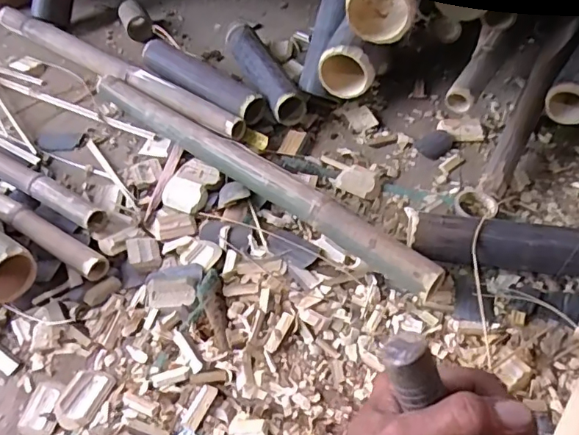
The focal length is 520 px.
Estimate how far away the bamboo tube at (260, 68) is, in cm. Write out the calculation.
Edges: (232, 25), (300, 121)
Actual size ≈ 20.3 cm
Size in the image = sqrt((300 - 232)^2 + (121 - 25)^2) = 118 px
Depth = focal length * actual size / size in the image = 520 * 20.3 / 118 = 89.5 cm
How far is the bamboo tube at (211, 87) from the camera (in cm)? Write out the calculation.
Edges: (144, 47), (264, 114)
Actual size ≈ 23.6 cm
Size in the image = sqrt((264 - 144)^2 + (114 - 47)^2) = 137 px
Depth = focal length * actual size / size in the image = 520 * 23.6 / 137 = 89.6 cm
